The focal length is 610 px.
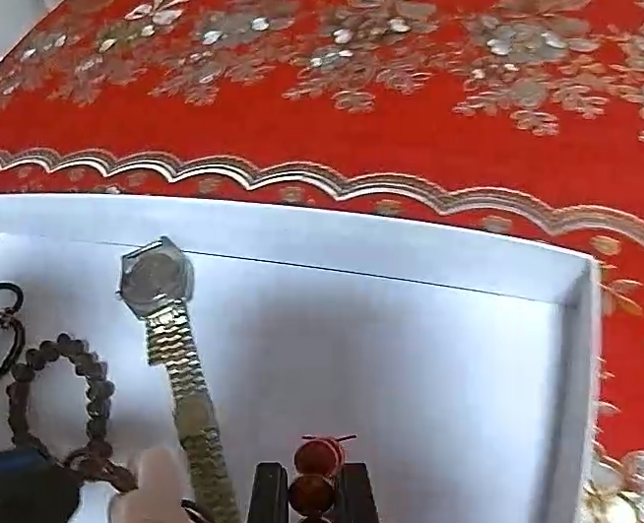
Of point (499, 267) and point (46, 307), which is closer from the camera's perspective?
point (499, 267)

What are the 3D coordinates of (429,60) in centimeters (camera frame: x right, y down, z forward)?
(6.6, -12.4, 35.7)

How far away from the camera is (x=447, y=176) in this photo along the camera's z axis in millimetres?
295

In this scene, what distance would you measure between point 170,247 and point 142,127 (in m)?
0.126

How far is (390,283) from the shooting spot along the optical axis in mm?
261

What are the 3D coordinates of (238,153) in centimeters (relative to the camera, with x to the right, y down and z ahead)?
(-4.6, -6.1, 33.7)

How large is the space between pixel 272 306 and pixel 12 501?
6.26 inches

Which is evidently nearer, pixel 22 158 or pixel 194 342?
pixel 194 342

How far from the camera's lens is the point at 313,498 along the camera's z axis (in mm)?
116

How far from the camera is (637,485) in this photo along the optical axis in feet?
0.623

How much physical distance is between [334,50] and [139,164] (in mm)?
145

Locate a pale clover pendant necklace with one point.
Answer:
[154, 507]

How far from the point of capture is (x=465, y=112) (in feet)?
1.054

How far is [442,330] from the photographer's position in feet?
0.797

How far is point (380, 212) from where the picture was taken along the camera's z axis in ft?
0.948

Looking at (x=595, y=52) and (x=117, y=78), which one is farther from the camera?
(x=117, y=78)

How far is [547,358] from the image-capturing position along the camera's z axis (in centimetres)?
22.6

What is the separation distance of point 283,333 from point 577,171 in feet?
0.541
